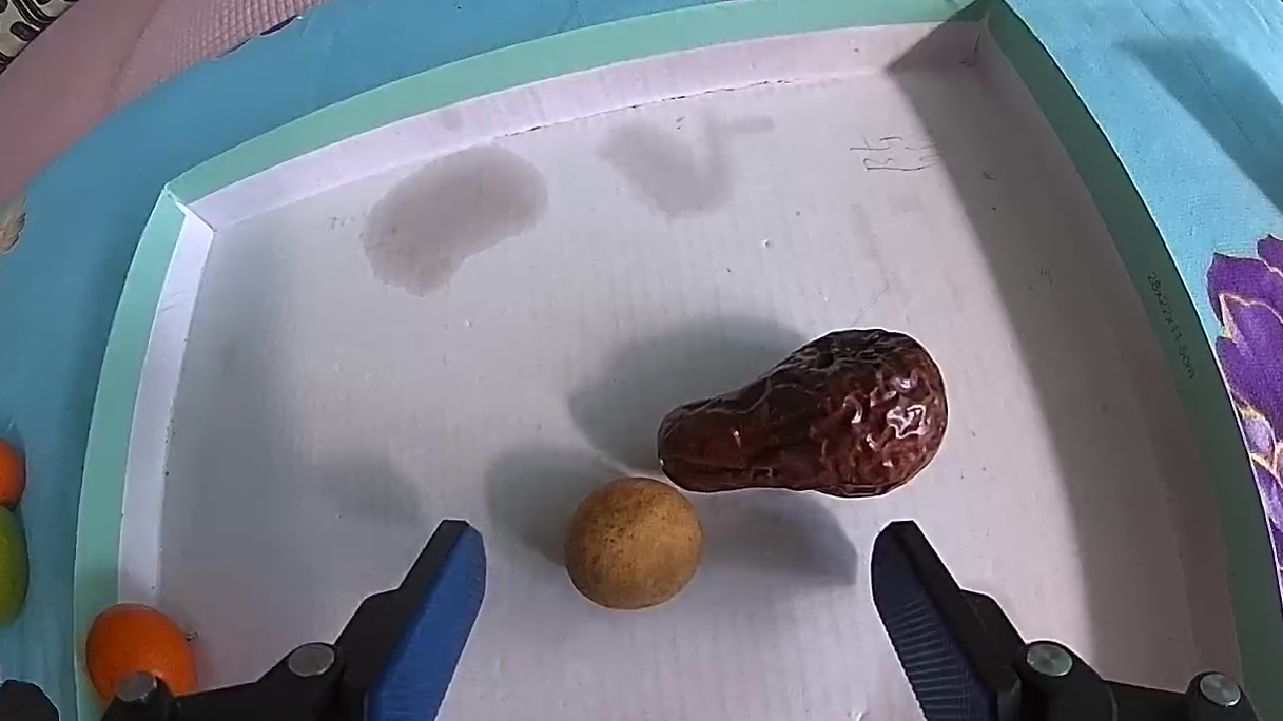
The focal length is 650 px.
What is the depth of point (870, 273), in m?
0.156
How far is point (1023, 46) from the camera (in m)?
0.153
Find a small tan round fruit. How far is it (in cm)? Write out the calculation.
Position in the image: (633, 539)
Opposite edges: (565, 543), (701, 543)
Span in the image = 701 - 565 = 136 px
True span: about 2.6 cm
Depth = focal length * true span / span in the image = 650 * 2.6 / 136 = 12.4 cm
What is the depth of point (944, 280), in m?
0.152
